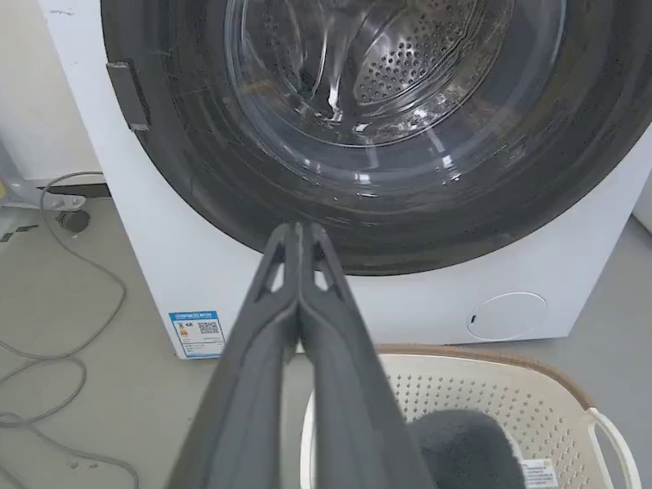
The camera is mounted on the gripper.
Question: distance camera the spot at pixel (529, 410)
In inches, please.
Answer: Looks like 20.5 inches.

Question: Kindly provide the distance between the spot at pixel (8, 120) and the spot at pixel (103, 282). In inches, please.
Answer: 18.8 inches or so.

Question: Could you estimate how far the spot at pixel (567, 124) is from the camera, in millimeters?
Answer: Looks like 394 millimeters.

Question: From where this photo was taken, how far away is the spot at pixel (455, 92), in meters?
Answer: It's roughly 0.444 meters from the lens.

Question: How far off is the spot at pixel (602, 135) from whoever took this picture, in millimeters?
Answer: Depth: 393 millimeters.

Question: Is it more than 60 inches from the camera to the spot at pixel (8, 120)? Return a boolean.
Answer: false

